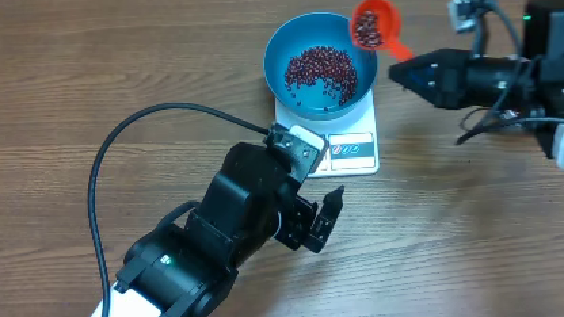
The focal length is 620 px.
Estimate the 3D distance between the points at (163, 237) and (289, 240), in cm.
17.1
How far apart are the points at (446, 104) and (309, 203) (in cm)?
19.8
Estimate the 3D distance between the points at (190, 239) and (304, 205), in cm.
13.5
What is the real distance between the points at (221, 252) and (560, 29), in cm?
40.0
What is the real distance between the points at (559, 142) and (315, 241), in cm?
27.2
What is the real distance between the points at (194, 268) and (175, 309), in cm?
3.9
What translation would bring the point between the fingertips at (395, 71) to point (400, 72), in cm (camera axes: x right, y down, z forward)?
0.6, 0.3, -0.9
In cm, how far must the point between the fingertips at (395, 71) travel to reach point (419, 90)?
4.5
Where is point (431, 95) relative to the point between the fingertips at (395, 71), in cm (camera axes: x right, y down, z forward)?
3.9, 3.4, -3.8
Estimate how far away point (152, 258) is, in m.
0.522
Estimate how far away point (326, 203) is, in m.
0.666
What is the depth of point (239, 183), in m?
0.523
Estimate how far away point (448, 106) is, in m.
0.702
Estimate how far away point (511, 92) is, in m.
0.699
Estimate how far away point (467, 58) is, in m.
0.697
